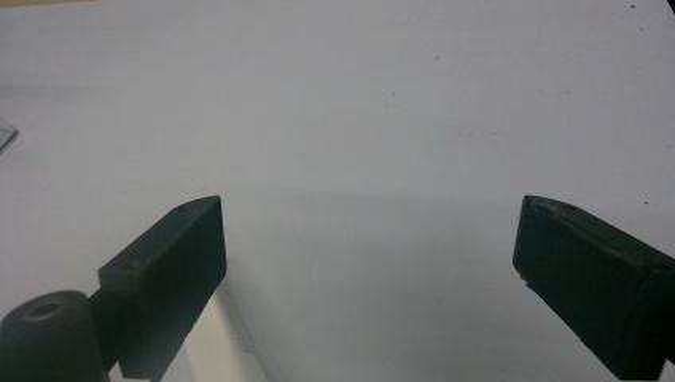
- Euclidean distance the spot at (444, 26) to the spot at (451, 218) (cm): 15.2
- Euclidean distance the spot at (285, 271) to the spot at (252, 121) (cm): 10.8
- Euclidean distance the spot at (444, 34) to the spot at (96, 266) (cm): 25.9
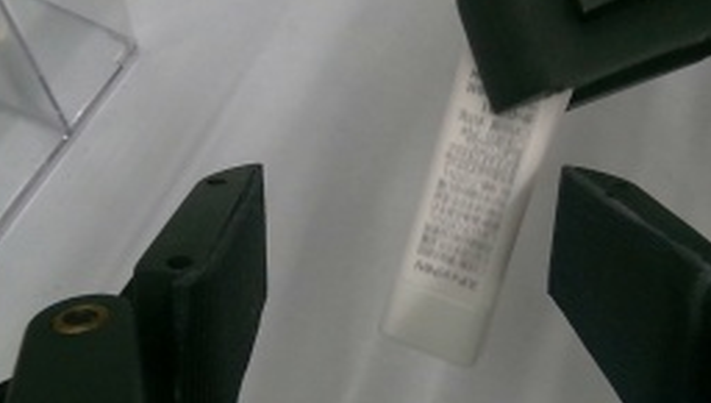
- Euclidean distance the spot at (173, 204) to the spot at (87, 165) (cm): 3.0
- Euclidean distance the spot at (442, 182) to the spot at (90, 101) (cm): 13.8
- Euclidean distance the spot at (640, 273) to the spot at (362, 31) (cm): 17.1
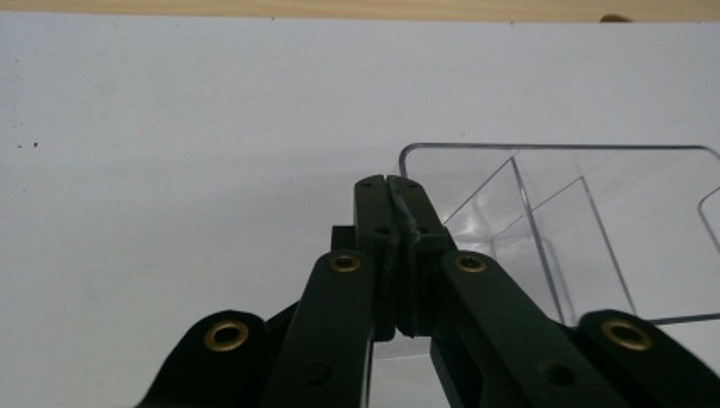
- Euclidean distance the spot at (247, 300) to the spot at (698, 204) (cm): 31.4
- Euclidean distance the spot at (561, 296) to the spot at (469, 67) (cm): 17.3
- Euclidean distance the spot at (208, 104) to the spot at (129, 216) (cm): 8.1
